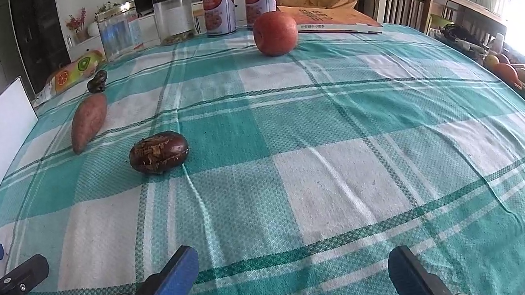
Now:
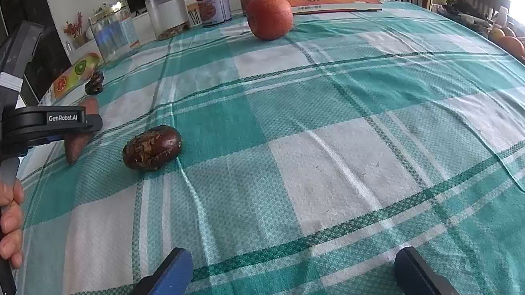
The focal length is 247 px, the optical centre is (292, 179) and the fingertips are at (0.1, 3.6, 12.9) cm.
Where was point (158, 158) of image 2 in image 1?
[166, 163]
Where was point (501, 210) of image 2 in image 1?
[486, 228]
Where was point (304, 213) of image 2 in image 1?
[305, 224]
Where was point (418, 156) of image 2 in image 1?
[411, 177]
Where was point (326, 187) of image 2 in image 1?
[327, 201]
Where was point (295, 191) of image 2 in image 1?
[297, 204]
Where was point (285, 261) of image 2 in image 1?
[288, 267]
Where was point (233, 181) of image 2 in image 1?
[238, 191]
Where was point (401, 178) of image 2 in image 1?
[395, 196]
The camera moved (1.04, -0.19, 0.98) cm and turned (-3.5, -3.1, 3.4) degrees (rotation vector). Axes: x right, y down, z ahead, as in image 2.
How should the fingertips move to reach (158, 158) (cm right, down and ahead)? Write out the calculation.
Same point in image 1: (166, 163)
Lens distortion: too large to triangulate
Depth ≈ 15.0 cm
Right of the camera ≈ -9.1 cm
Down from the camera ≈ -1.4 cm
From the fingertips = (right, down, depth) - fingertips = (-9.1, -1.4, 15.0) - (0.1, 3.6, 12.9) = (-9.2, -5.0, 2.1) cm
If I closed now, would that point be between the fingertips? no
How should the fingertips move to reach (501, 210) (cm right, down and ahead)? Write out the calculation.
Same point in image 1: (486, 228)
Lens distortion: too large to triangulate
Depth ≈ 11.8 cm
Right of the camera ≈ 13.9 cm
Down from the camera ≈ 2.0 cm
From the fingertips = (right, down, depth) - fingertips = (13.9, 2.0, 11.8) - (0.1, 3.6, 12.9) = (13.8, -1.6, -1.1) cm
If I closed now, would that point be between the fingertips? no
